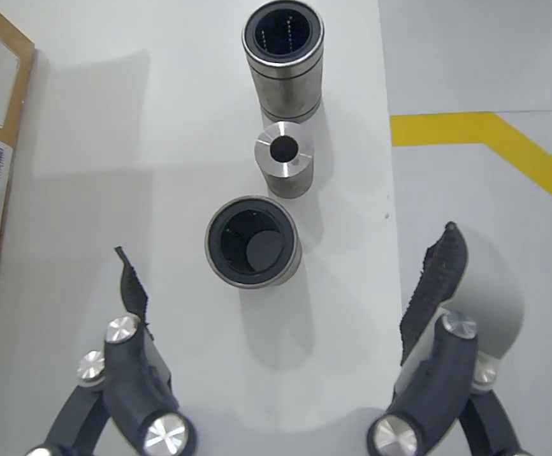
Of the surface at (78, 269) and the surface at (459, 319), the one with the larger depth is the surface at (78, 269).
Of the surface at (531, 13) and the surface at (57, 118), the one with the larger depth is the surface at (531, 13).
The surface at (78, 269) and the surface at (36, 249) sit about 4 centimeters from each other.
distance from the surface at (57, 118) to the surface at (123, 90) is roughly 7 centimeters
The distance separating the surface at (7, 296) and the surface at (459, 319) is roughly 33 centimeters.
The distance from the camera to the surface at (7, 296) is 25 centimeters.
